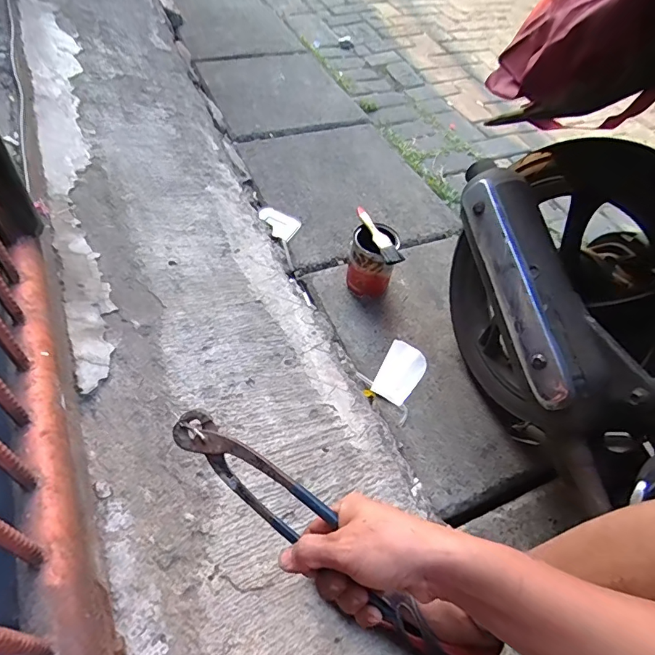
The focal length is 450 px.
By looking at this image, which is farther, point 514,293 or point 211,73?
point 211,73

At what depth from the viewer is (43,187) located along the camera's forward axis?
2.758ft

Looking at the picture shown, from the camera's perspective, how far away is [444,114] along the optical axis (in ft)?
5.356

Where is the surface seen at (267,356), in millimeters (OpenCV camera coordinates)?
(-100, 48, 758)

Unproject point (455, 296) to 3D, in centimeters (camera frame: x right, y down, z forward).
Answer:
(25.4, -6.1, 89.4)

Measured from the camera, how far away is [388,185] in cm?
127.6

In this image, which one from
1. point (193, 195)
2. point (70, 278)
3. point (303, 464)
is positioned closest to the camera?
point (303, 464)

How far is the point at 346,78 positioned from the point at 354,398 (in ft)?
4.985

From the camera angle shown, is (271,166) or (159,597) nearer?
(159,597)

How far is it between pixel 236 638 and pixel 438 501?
0.395m

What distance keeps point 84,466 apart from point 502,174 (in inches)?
26.57

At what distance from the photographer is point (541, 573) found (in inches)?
11.60

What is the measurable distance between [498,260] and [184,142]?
0.926 meters

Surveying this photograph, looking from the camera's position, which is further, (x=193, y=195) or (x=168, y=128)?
(x=168, y=128)

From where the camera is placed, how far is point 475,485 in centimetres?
77.5

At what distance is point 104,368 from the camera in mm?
624

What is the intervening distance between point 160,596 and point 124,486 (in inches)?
5.13

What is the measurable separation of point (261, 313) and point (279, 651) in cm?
51.2

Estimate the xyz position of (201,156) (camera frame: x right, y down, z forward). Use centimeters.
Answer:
(-32.6, -44.3, 116.4)

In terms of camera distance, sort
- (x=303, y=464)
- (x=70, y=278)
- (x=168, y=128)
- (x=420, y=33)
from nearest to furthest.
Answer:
(x=303, y=464) → (x=70, y=278) → (x=168, y=128) → (x=420, y=33)

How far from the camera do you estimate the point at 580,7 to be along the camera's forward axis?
1.768 feet

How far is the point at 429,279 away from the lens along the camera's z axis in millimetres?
1055

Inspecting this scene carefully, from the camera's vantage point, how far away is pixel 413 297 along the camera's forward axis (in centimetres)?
101.1
